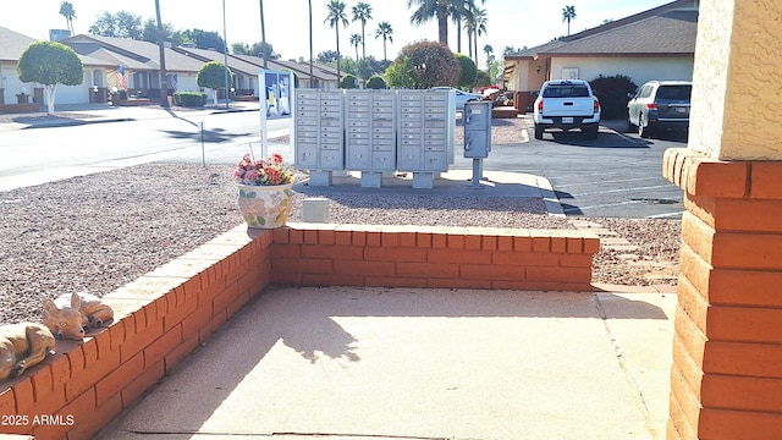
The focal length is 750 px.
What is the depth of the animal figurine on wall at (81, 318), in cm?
342.2
